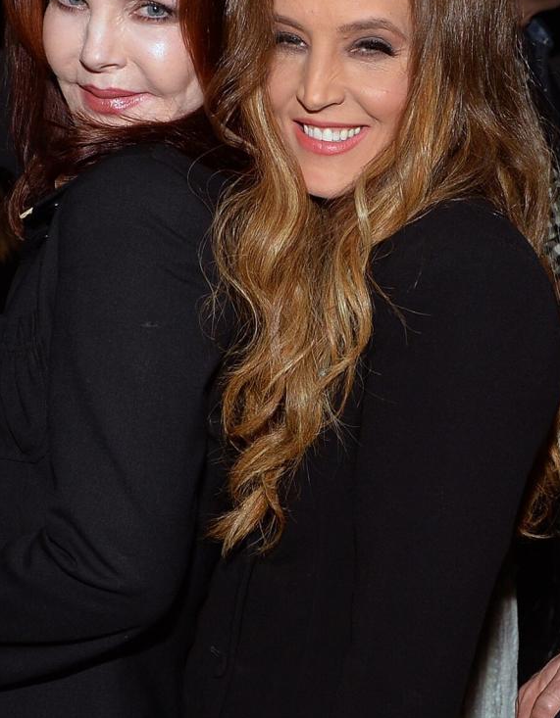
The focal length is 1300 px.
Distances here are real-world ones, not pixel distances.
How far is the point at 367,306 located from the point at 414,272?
0.19 feet

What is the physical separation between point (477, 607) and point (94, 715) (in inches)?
15.2

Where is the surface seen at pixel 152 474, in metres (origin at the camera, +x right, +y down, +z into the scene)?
(-0.11, 0.10, 1.13)

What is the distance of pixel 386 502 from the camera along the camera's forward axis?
1135mm

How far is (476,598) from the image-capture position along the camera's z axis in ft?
3.78

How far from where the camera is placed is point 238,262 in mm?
1188

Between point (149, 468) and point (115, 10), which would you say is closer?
point (149, 468)

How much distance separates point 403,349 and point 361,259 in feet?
0.37

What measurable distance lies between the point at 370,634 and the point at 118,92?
2.02ft

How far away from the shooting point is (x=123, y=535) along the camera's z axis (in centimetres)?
113

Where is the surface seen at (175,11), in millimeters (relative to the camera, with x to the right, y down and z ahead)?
(-108, -359, 1344)

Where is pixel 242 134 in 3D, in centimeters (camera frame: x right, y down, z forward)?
(-4, -23, 135)

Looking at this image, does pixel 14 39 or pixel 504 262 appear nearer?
pixel 504 262

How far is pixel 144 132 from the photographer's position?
131cm

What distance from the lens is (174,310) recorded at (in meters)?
1.15

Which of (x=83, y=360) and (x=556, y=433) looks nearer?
(x=83, y=360)

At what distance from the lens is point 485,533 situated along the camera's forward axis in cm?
114

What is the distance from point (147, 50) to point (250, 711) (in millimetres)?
678

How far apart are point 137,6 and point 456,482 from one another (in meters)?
0.60

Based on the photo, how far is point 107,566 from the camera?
1138 mm

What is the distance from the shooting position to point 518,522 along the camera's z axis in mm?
1504
